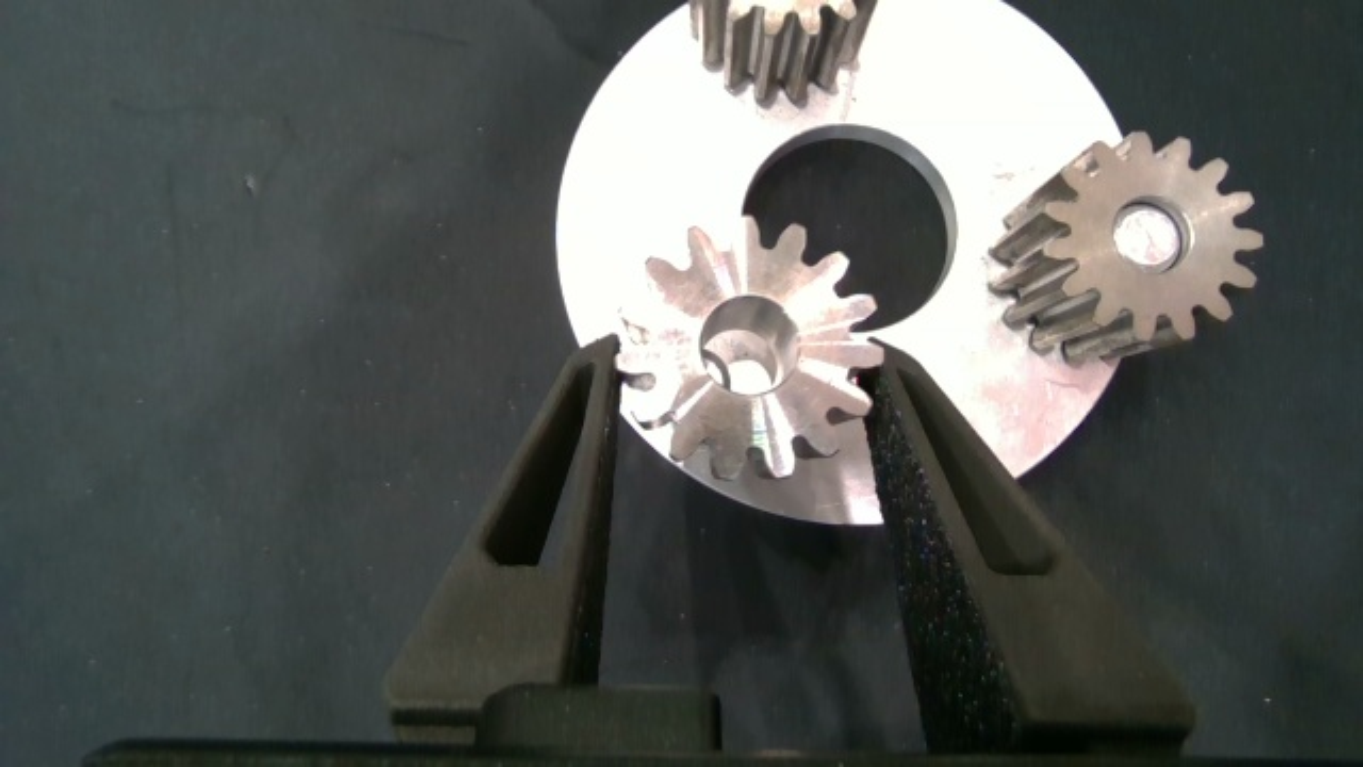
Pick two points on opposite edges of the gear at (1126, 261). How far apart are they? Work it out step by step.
True size: about 4.2 cm
Endpoints: (1096, 145), (1149, 347)
Size in pixels = sqrt((1149 - 1096)^2 + (347 - 145)^2) = 209 px
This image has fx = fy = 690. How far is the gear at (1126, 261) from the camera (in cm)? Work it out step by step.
Distance = focal length * true size / size in pixels = 690 * 4.2 / 209 = 13.9 cm
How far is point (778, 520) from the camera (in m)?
0.165
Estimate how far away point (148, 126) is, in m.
0.178
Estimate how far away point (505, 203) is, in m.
0.174
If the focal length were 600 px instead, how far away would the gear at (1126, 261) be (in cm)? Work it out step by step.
Distance = focal length * true size / size in pixels = 600 * 4.2 / 209 = 12.1 cm
